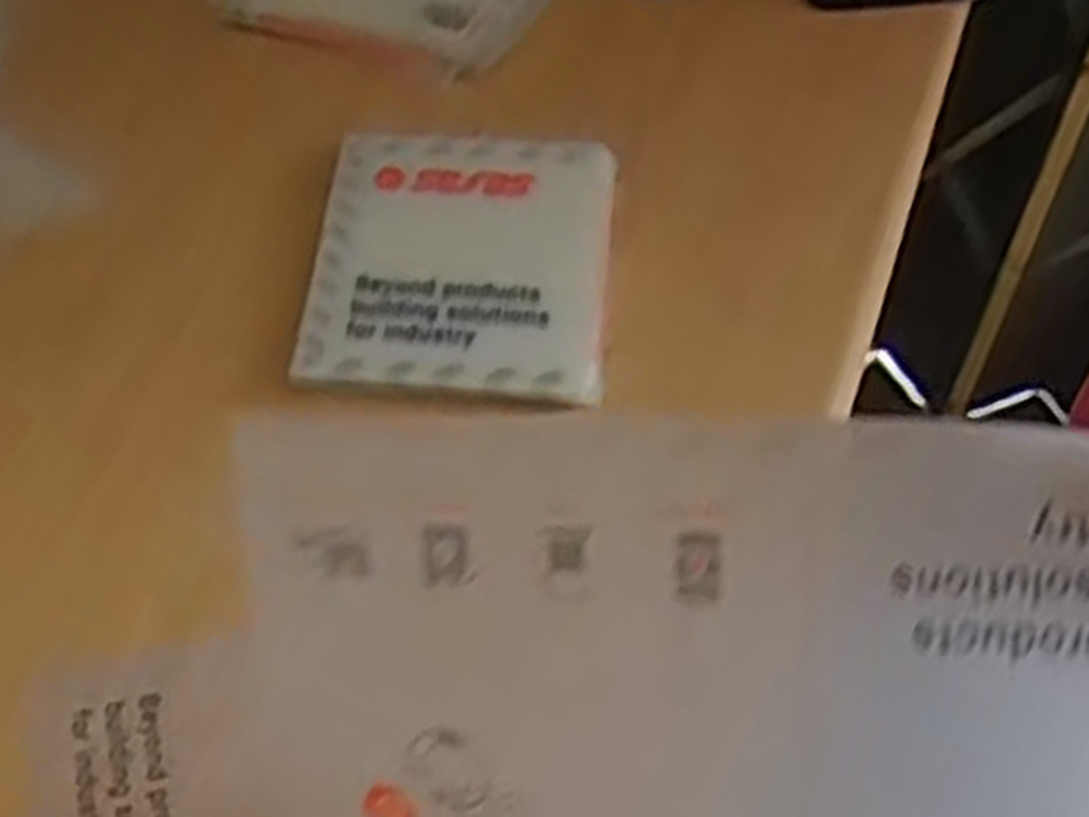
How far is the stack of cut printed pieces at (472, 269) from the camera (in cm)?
45.9
